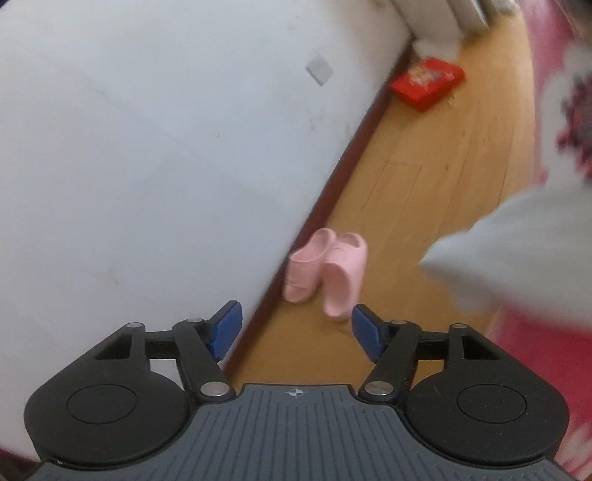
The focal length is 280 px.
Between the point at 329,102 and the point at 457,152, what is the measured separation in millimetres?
412

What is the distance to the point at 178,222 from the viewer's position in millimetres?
620

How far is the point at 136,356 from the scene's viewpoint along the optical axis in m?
0.067

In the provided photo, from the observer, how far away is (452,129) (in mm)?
698

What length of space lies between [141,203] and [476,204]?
31.32 inches

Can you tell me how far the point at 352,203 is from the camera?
843mm

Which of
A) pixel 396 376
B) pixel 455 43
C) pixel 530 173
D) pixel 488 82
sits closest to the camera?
pixel 396 376

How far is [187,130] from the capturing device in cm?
56.3

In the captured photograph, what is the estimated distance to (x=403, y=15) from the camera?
82.6 centimetres

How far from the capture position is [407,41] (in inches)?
35.07

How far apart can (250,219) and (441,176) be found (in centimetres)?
54.0

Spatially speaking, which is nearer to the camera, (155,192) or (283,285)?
(155,192)

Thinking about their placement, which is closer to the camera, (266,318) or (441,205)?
(441,205)

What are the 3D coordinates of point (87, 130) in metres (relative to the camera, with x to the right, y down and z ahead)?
(-0.438, -0.235, 0.416)

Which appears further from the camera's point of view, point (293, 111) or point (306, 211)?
point (306, 211)

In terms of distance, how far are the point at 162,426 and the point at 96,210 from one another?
2.000 feet

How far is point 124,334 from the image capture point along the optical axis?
7.9cm

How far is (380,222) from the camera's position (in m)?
0.750

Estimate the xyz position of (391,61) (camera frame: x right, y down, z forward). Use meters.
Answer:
(0.370, -0.716, 0.877)

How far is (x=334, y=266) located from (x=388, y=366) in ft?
2.128

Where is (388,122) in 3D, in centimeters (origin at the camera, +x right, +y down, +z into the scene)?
(32.2, -42.6, 87.9)

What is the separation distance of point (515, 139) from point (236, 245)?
84.0 cm

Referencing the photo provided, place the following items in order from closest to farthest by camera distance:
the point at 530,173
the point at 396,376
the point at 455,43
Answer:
the point at 396,376, the point at 530,173, the point at 455,43
